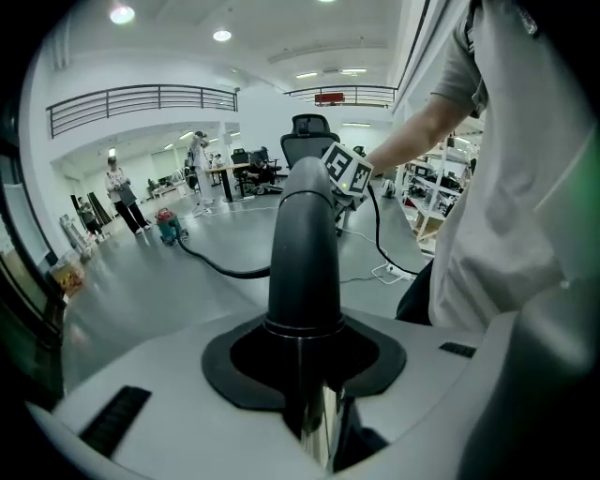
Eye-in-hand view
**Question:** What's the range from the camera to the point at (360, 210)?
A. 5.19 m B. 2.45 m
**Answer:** B.

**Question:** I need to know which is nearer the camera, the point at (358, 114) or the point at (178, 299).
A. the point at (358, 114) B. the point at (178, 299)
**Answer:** B.

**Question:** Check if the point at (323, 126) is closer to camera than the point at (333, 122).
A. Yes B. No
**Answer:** A.

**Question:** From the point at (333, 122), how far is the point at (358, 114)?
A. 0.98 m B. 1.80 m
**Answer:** B.

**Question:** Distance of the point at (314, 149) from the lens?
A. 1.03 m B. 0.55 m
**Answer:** A.

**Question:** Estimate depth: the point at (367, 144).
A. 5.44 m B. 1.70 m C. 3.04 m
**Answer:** A.

